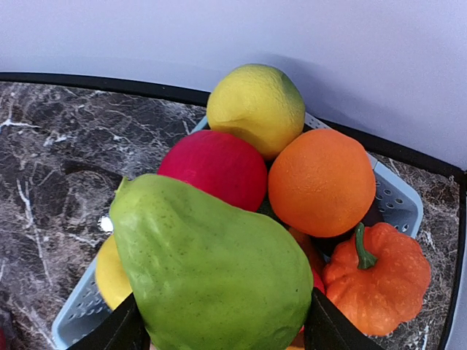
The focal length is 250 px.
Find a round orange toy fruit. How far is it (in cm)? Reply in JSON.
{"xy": [321, 183], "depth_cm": 13.4}
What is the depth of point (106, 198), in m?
0.273
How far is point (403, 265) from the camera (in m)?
0.118
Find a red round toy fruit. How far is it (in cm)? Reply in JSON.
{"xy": [215, 168], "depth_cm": 14.6}
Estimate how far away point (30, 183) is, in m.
0.283
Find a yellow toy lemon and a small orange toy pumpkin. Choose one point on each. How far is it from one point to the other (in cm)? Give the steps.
Yellow toy lemon: at (255, 106), depth: about 15.6 cm
Small orange toy pumpkin: at (379, 280), depth: about 12.4 cm
Difference across the image: about 13.2 cm
Depth difference = 15.6 - 12.4 = 3.2 cm
Straight-line distance = sqrt(difference across the image^2 + depth difference^2) = sqrt(13.2^2 + 3.2^2) = 13.6 cm
